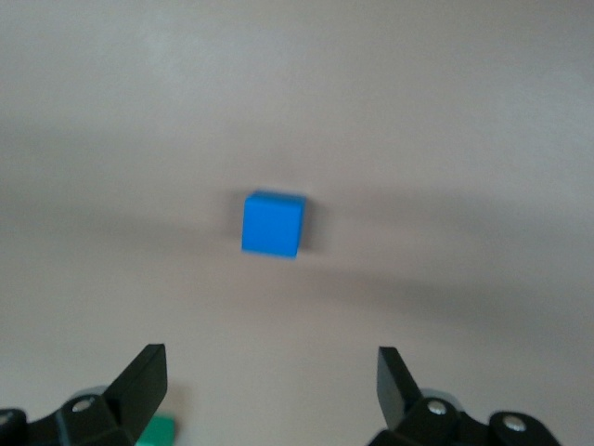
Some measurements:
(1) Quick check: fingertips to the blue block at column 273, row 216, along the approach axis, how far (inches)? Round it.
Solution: 5 inches
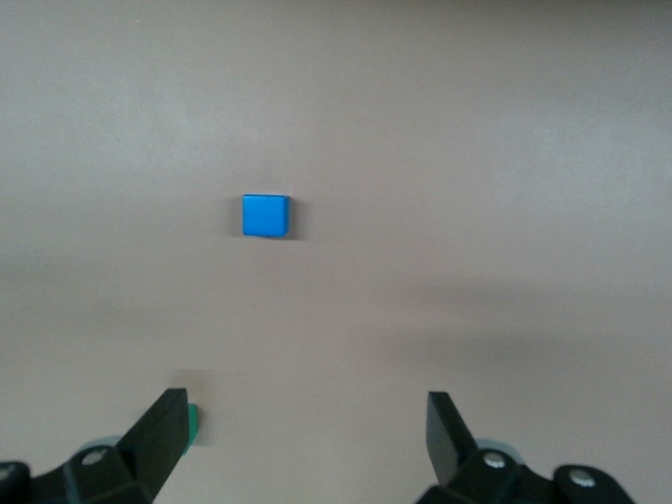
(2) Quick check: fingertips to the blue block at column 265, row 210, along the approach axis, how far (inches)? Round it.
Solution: 13 inches
